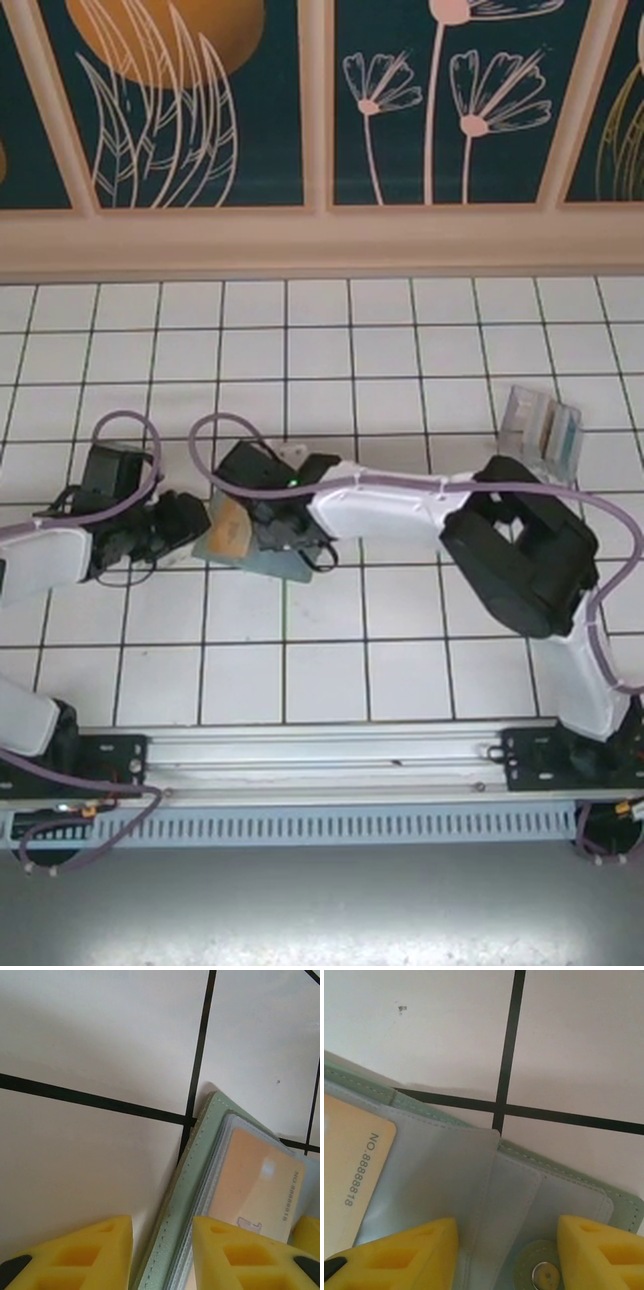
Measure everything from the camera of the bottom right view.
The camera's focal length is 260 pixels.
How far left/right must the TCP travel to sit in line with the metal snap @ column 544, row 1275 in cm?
right: 1.3 cm

